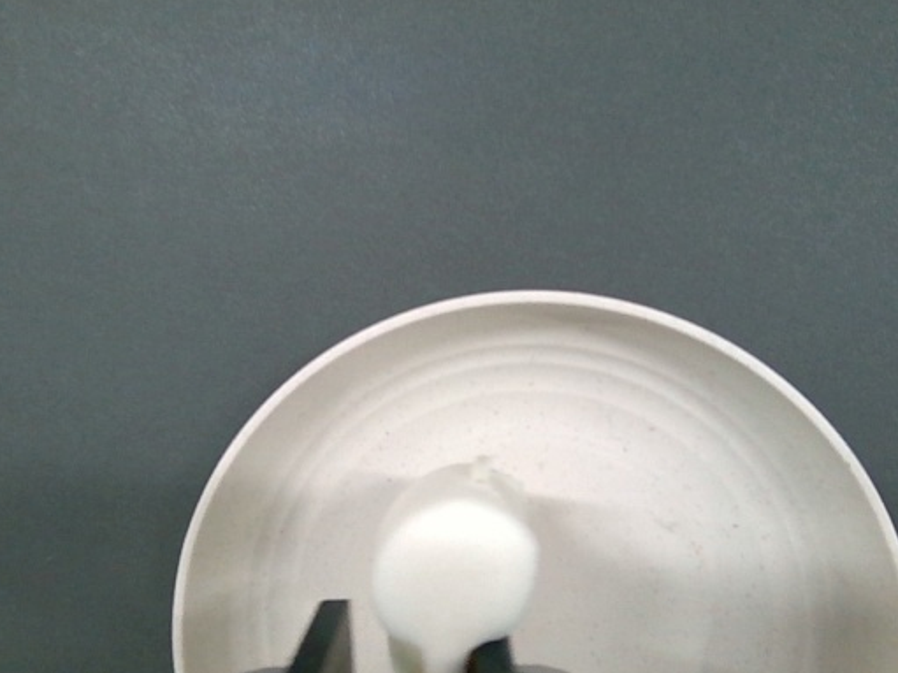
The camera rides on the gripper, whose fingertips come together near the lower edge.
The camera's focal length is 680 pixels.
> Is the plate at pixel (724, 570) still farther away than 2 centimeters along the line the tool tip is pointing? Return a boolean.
True
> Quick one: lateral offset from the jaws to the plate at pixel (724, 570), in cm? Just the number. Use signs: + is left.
-8.8
